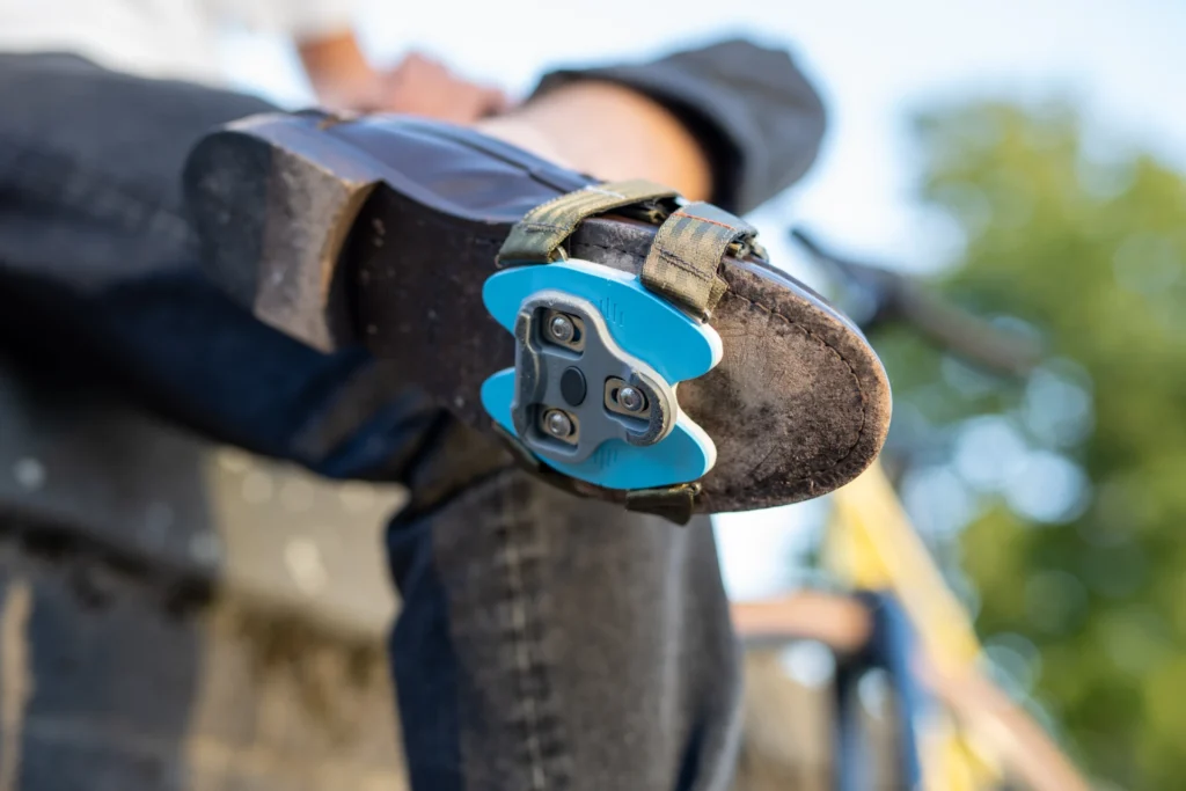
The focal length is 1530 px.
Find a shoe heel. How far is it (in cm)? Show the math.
Position in the image: (279, 220)
Endpoints: (250, 118), (319, 349)
Size in the image = sqrt((319 - 250)^2 + (349 - 118)^2) = 241 px
Physical size ≈ 9.5 cm
Distance from the camera = focal length * physical size / size in the image = 1530 * 9.5 / 241 = 60.3 cm
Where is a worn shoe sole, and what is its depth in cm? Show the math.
Position in the image: (438, 323)
Endpoints: (187, 181), (884, 432)
Size in the image = sqrt((884 - 187)^2 + (432 - 181)^2) = 741 px
Physical size ≈ 28.4 cm
Distance from the camera = focal length * physical size / size in the image = 1530 * 28.4 / 741 = 58.6 cm
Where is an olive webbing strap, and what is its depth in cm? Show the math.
Position in the image: (570, 214)
Endpoints: (498, 253), (659, 184)
Size in the image = sqrt((659 - 498)^2 + (253 - 184)^2) = 175 px
Physical size ≈ 6.2 cm
Distance from the camera = focal length * physical size / size in the image = 1530 * 6.2 / 175 = 54.2 cm
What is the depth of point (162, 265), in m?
0.685
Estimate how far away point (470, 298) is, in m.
0.581
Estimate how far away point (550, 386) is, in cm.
54.2
